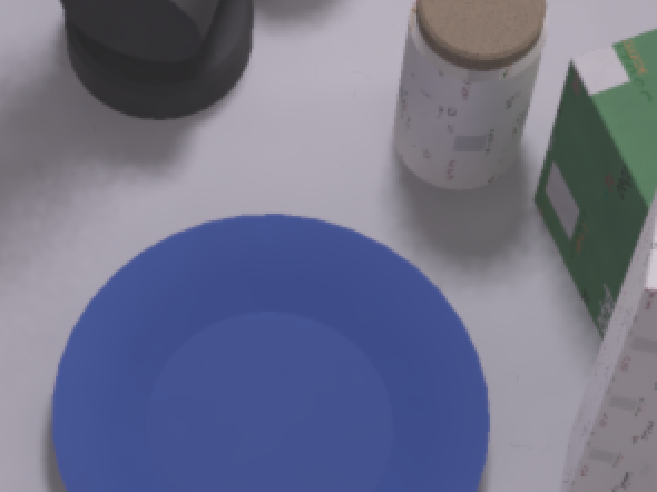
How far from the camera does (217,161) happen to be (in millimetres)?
1384

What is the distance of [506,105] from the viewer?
1.300 meters

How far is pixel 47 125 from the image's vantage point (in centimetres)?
138.8

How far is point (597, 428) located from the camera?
1170 millimetres
